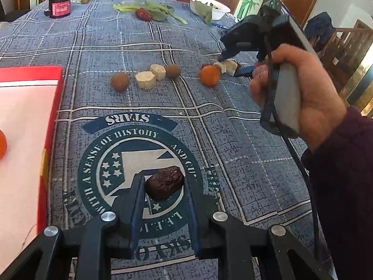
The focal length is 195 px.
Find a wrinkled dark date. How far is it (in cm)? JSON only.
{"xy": [164, 183], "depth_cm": 11.9}
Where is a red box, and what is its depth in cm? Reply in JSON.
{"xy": [53, 105], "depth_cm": 16.8}
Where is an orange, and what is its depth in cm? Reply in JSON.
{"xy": [210, 75], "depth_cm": 28.1}
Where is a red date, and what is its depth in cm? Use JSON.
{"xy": [144, 14], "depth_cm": 41.0}
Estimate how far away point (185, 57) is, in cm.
33.1
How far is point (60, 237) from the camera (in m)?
0.063
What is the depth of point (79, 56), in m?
0.274
